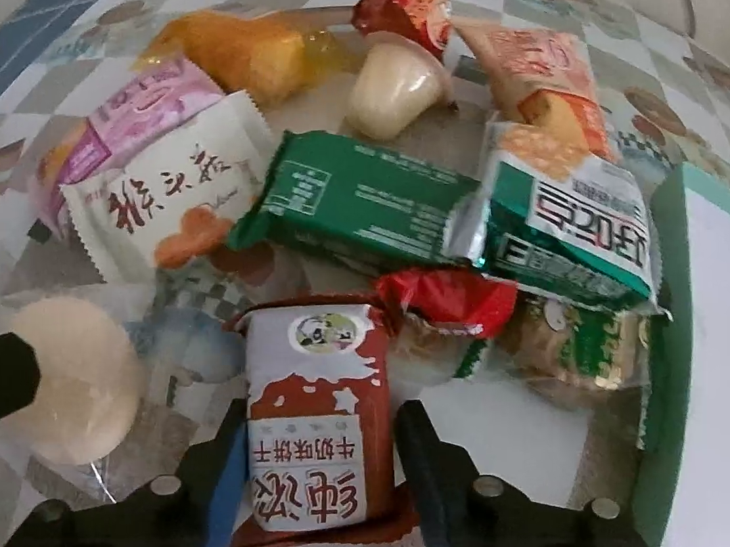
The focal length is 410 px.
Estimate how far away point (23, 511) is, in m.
0.117
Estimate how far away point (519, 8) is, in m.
0.214
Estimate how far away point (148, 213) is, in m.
0.134
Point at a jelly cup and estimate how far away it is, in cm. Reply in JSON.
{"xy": [395, 93], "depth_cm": 14.6}
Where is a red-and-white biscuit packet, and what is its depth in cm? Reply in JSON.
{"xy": [316, 385], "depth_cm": 10.6}
